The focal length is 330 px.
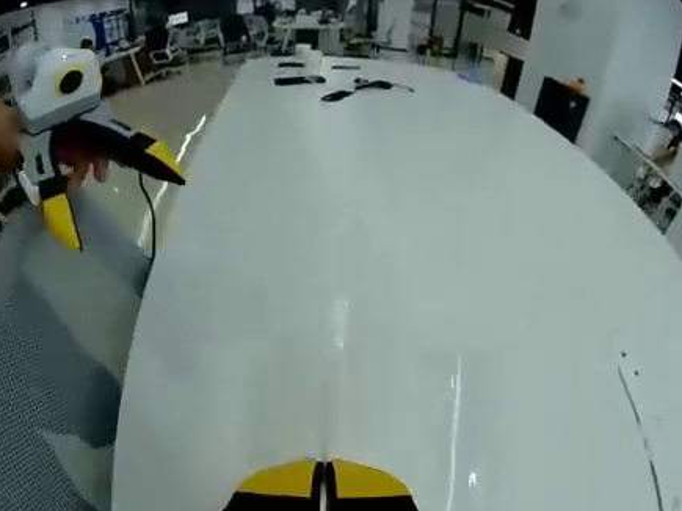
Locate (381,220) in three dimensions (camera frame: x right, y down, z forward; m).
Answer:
(0.056, -0.049, 0.450)

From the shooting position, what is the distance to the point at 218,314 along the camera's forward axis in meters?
0.32

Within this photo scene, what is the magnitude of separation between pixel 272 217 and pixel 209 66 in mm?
5913

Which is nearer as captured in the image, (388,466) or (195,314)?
(388,466)

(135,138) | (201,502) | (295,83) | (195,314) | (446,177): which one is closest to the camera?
(201,502)

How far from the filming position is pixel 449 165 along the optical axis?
60.6 centimetres

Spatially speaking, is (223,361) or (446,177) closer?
(223,361)

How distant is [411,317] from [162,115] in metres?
3.88

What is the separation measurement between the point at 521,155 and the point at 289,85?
2.326ft

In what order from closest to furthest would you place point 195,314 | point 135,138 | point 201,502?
1. point 201,502
2. point 135,138
3. point 195,314

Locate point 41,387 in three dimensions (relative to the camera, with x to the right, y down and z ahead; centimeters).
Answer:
(-25.7, 10.3, 18.0)

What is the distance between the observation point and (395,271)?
381mm

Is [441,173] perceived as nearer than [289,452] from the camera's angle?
No

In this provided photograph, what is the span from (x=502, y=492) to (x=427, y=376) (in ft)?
0.44

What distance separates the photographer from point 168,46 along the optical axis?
3890mm

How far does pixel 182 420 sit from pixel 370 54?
5.66m

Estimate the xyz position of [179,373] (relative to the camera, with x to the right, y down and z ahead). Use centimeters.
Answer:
(-14.8, 10.5, 26.3)

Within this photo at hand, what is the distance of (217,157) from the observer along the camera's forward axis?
558 mm

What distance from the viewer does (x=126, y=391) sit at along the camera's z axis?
0.24m

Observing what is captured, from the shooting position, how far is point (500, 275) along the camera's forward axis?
0.40 m

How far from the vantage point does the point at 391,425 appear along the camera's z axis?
0.25m

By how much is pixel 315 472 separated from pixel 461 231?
421 mm

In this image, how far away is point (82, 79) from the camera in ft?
0.60
